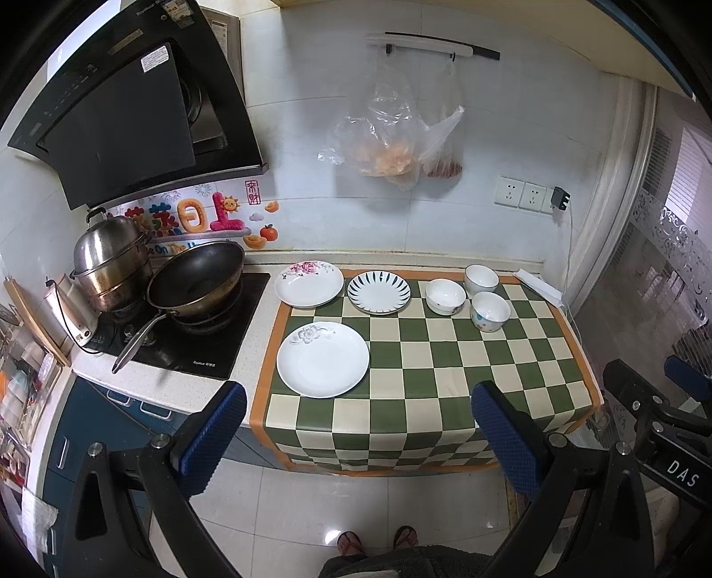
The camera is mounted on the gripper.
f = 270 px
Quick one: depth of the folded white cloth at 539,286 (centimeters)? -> The depth is 76.9 centimeters.
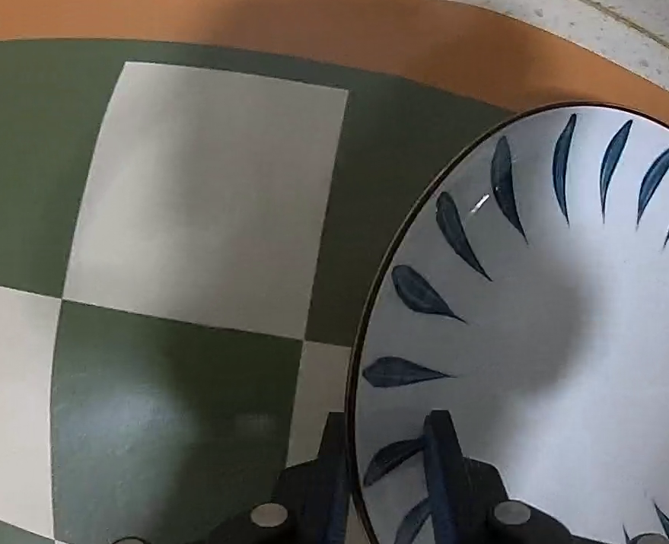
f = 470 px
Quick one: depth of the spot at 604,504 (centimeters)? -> The depth is 13.7 centimeters.
